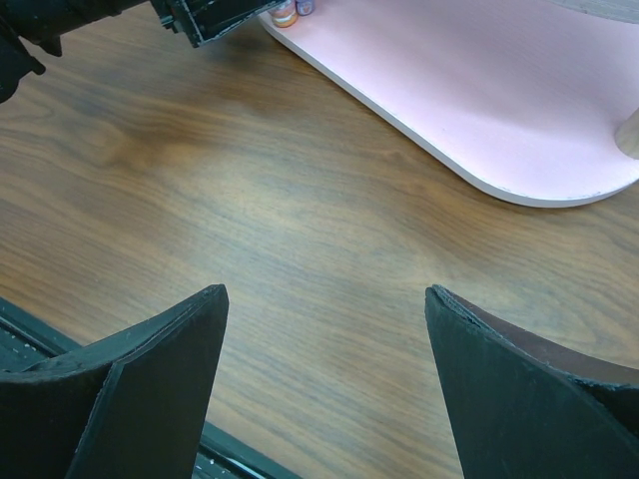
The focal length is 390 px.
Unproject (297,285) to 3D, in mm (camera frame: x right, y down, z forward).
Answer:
(-24, 32, 313)

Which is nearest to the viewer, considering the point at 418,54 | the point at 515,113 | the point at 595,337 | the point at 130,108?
the point at 595,337

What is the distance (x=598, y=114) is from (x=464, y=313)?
0.822ft

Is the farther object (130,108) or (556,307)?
(130,108)

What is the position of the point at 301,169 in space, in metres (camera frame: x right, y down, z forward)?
(-0.023, -0.066, 0.338)

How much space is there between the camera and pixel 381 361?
286 mm

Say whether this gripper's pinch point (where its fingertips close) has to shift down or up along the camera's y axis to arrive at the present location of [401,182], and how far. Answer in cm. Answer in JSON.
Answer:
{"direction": "up", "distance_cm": 6.9}

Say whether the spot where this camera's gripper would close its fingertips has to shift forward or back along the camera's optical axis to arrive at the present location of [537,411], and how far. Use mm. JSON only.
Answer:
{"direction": "back", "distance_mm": 80}

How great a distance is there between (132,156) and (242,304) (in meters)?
0.188

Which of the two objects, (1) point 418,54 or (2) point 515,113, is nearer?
(2) point 515,113

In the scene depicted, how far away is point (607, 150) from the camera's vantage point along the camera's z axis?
0.267 meters

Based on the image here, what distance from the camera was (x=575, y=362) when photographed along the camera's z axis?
7.4 centimetres

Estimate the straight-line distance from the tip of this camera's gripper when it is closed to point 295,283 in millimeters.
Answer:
166

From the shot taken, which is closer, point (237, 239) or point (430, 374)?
point (430, 374)

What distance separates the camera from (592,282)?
0.898 ft

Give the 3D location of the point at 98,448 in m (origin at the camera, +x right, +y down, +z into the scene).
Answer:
(-0.040, 0.036, 0.068)

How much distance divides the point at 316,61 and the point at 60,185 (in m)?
0.276

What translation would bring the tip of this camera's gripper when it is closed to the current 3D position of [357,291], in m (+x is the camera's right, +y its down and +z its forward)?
(0.025, 0.018, 0.153)

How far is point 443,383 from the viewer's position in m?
0.127

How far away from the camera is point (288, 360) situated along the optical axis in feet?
0.981

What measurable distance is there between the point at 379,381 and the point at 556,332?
128 mm

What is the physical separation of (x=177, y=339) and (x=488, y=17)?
339 mm

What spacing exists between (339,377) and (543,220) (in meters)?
0.191

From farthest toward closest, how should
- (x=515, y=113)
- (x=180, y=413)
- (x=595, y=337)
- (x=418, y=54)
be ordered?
(x=418, y=54) > (x=515, y=113) > (x=595, y=337) > (x=180, y=413)

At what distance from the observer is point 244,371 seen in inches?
11.93

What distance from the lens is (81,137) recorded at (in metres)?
0.393

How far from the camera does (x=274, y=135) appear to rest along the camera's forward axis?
35.2 centimetres
